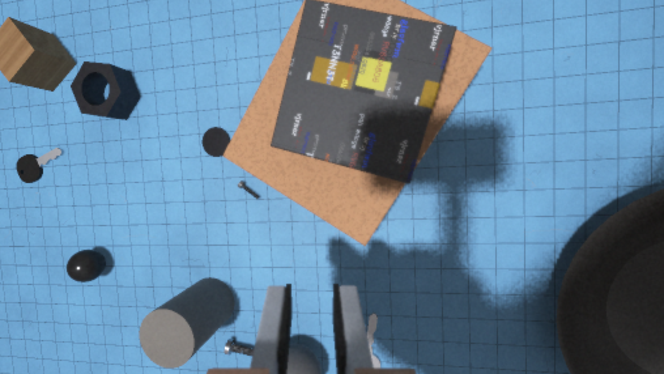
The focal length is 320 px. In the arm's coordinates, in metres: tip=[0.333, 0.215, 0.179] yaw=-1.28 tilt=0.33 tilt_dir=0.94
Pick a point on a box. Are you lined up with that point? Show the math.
Box: at (361, 88)
Where the gripper would land: (337, 247)
Offset right in the image ~ 0.019 m
Offset up in the image ~ 0.098 m
Image right, in the arm's axes = (cos(yaw), sin(yaw)) = (cos(-1.28), sin(-1.28)) = (0.287, -0.958)
Image up, in the arm's axes = (-sin(yaw), cos(yaw)) = (0.958, 0.287)
Move = offset right * image right + offset up * image up = 0.019 * (0.287, -0.958) + 0.098 * (0.958, 0.287) = (0.099, 0.010) m
Goal = tip + move = (0.333, 0.215) + (0.099, 0.010) = (0.432, 0.225) m
Length of the move = sqrt(0.099**2 + 0.010**2) = 0.100 m
Lined up (within 0.02 m)? 0.100 >= 0.02, so no
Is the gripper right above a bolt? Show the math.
Bolt: at (242, 186)
Where the gripper would land: (337, 247)
Offset right in the image ~ -0.073 m
Offset up in the image ~ 0.044 m
Image right, in the arm's axes = (cos(yaw), sin(yaw)) = (cos(-1.28), sin(-1.28)) = (0.287, -0.958)
Image up, in the arm's axes = (-sin(yaw), cos(yaw)) = (0.958, 0.287)
Move = offset right * image right + offset up * image up = -0.073 * (0.287, -0.958) + 0.044 * (0.958, 0.287) = (0.021, 0.083) m
Goal = tip + move = (0.333, 0.215) + (0.021, 0.083) = (0.354, 0.298) m
Length of the move = sqrt(0.021**2 + 0.083**2) = 0.086 m
Lined up (within 0.02 m)? 0.086 >= 0.02, so no
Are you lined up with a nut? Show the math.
Nut: at (94, 90)
Where the gripper would land: (337, 247)
Offset right in the image ~ -0.194 m
Offset up in the image ~ 0.116 m
Image right, in the arm's axes = (cos(yaw), sin(yaw)) = (cos(-1.28), sin(-1.28)) = (0.287, -0.958)
Image up, in the arm's axes = (-sin(yaw), cos(yaw)) = (0.958, 0.287)
Move = offset right * image right + offset up * image up = -0.194 * (0.287, -0.958) + 0.116 * (0.958, 0.287) = (0.055, 0.219) m
Goal = tip + move = (0.333, 0.215) + (0.055, 0.219) = (0.388, 0.434) m
Length of the move = sqrt(0.055**2 + 0.219**2) = 0.226 m
Lined up (within 0.02 m)? 0.226 >= 0.02, so no
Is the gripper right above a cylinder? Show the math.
Cylinder: at (186, 322)
Where the gripper would land: (337, 247)
Offset right in the image ~ -0.086 m
Offset up in the image ~ -0.038 m
Image right, in the arm's axes = (cos(yaw), sin(yaw)) = (cos(-1.28), sin(-1.28)) = (0.287, -0.958)
Image up, in the arm's axes = (-sin(yaw), cos(yaw)) = (0.958, 0.287)
Move = offset right * image right + offset up * image up = -0.086 * (0.287, -0.958) + (-0.038) * (0.958, 0.287) = (-0.061, 0.071) m
Goal = tip + move = (0.333, 0.215) + (-0.061, 0.071) = (0.272, 0.286) m
Length of the move = sqrt((-0.061)**2 + 0.071**2) = 0.094 m
Lined up (within 0.02 m)? 0.094 >= 0.02, so no
